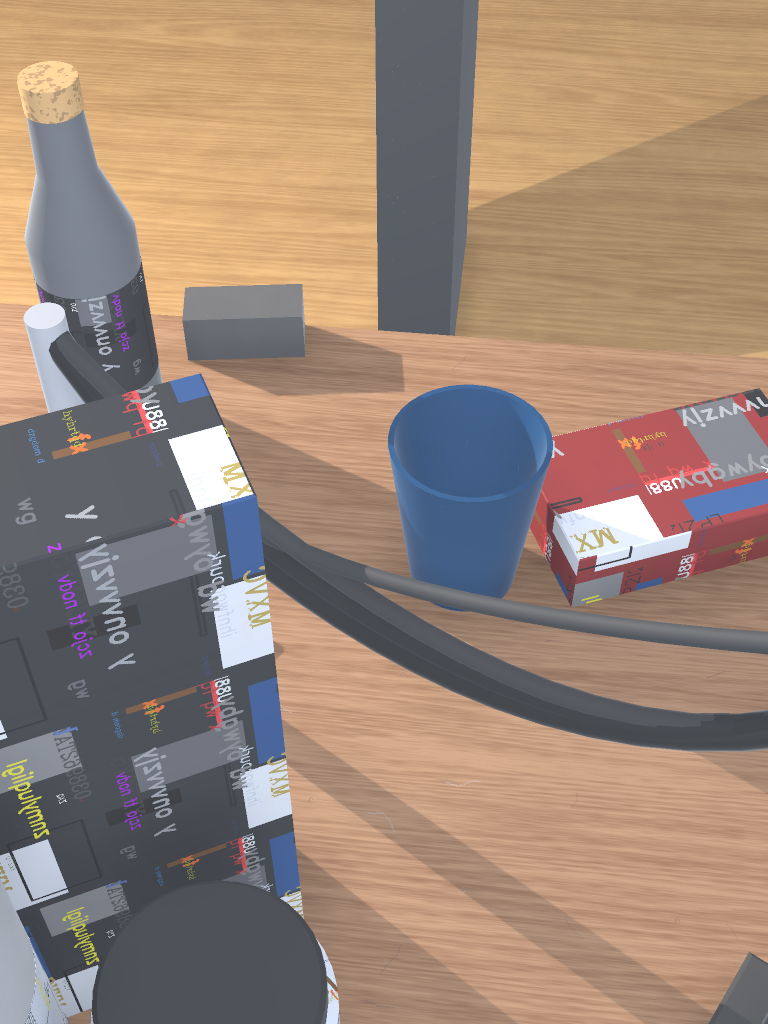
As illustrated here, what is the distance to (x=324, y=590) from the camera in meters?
0.56

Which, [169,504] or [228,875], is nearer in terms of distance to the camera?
[169,504]

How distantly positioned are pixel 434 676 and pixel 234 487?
17.7 cm

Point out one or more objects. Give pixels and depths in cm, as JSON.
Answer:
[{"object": "box", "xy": [656, 497], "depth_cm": 73.0}, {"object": "bottle", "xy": [84, 233], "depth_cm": 70.4}]

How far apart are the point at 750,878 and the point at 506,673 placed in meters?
0.20

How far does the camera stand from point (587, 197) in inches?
94.36

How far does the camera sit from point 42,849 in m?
0.48

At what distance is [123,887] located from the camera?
20.51 inches

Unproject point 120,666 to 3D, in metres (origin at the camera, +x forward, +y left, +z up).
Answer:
(0.423, 0.083, -0.049)

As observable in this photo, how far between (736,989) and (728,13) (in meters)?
2.65

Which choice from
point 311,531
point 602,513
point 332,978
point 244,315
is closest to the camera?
point 332,978

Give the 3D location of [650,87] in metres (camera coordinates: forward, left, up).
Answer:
(2.641, -0.527, 0.839)

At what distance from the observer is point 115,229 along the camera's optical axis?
2.344ft

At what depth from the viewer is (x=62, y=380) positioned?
578 mm

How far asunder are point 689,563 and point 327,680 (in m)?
0.21

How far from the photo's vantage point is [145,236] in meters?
2.33

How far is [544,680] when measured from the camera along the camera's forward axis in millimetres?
505

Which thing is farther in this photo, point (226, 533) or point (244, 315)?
point (244, 315)
